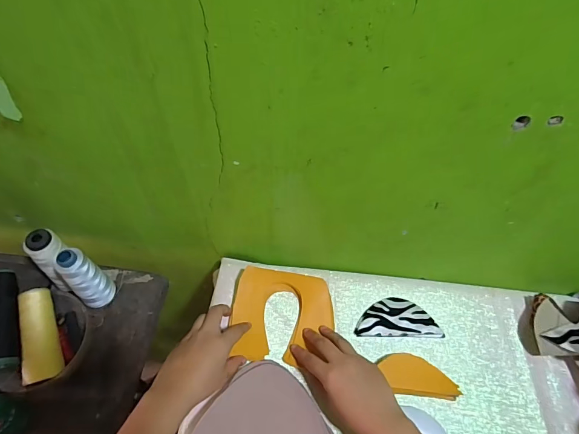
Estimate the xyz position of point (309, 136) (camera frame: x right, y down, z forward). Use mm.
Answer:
(19, -79, 359)

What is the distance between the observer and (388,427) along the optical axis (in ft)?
1.215

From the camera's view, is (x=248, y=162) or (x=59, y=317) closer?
(x=248, y=162)

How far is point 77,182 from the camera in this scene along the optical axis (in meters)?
0.465

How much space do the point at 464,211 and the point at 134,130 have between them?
37.5 cm

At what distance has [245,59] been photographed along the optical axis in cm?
30.0

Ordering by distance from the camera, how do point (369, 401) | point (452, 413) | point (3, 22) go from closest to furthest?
point (3, 22) → point (369, 401) → point (452, 413)

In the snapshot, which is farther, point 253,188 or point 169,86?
point 253,188

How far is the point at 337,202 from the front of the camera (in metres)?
0.440

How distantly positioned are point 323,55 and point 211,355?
12.70 inches

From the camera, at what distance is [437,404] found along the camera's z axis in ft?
1.498

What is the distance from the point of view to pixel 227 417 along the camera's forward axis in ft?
1.345

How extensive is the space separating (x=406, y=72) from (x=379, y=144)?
3.01 inches

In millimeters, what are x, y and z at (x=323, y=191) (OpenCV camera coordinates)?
(38, -30, 426)

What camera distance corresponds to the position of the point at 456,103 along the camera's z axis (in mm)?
317

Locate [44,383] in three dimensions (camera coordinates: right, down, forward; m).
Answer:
(-0.296, 0.201, 0.422)

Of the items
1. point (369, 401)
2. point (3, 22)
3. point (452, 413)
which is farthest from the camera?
point (452, 413)

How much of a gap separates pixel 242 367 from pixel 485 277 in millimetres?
363

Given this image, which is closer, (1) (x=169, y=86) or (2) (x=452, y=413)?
(1) (x=169, y=86)

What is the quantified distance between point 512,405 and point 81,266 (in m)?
0.553

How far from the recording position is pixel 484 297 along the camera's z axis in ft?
1.758

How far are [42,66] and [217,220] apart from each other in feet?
0.850

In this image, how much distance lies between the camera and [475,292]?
542 millimetres
